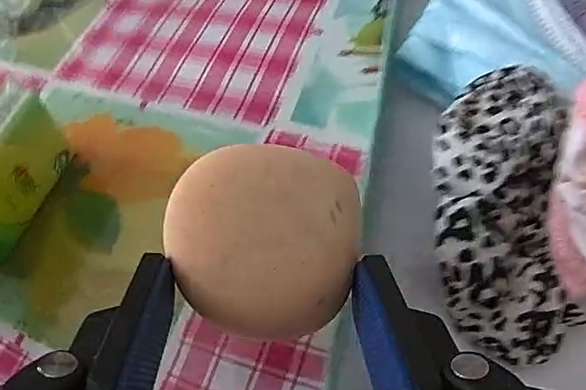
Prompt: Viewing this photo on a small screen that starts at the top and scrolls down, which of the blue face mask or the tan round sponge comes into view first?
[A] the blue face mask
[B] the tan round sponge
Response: [A]

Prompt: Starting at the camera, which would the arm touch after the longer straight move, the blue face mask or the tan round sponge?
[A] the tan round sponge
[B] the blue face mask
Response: [B]

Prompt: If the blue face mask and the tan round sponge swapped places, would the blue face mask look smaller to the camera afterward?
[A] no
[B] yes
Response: [A]

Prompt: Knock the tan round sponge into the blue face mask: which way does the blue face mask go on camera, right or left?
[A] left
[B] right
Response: [B]

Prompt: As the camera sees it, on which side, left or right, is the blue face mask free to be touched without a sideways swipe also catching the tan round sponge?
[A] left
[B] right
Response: [B]

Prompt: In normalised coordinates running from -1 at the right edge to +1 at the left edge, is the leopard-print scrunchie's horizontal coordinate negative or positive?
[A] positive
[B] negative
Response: [B]

